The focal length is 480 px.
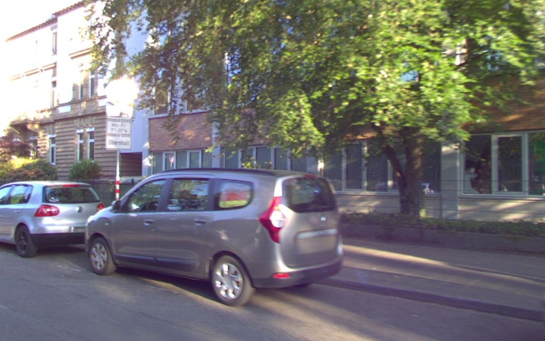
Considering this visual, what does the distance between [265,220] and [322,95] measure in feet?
18.9

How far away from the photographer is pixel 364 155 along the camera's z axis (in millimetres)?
14249

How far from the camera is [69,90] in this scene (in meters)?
29.1

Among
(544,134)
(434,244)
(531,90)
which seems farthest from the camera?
(544,134)

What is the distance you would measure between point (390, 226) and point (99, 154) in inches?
803

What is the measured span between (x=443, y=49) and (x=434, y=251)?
3.83 meters

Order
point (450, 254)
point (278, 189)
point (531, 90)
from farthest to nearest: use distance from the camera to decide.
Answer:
point (531, 90), point (450, 254), point (278, 189)

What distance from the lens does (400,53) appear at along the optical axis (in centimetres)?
833

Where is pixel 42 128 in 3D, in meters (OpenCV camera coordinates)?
(-15.83, -2.82, 31.98)

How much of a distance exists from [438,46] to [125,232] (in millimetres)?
5815

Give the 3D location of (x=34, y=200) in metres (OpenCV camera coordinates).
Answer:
(-4.57, 0.57, 8.91)

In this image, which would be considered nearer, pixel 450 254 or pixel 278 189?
pixel 278 189

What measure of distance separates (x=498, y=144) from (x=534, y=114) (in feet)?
13.4

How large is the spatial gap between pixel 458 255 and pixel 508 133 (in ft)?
18.4

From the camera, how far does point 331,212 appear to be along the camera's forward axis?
19.8 ft

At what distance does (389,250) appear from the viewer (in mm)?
9992

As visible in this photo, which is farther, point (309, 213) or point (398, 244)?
point (398, 244)

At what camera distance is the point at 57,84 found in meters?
30.0

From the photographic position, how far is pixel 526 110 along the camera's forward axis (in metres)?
13.4

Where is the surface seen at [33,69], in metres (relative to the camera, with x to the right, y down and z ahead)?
(-17.07, -6.97, 32.96)

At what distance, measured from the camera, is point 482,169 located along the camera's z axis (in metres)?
17.0

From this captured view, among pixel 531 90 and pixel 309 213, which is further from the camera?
pixel 531 90

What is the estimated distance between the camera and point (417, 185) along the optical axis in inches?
482
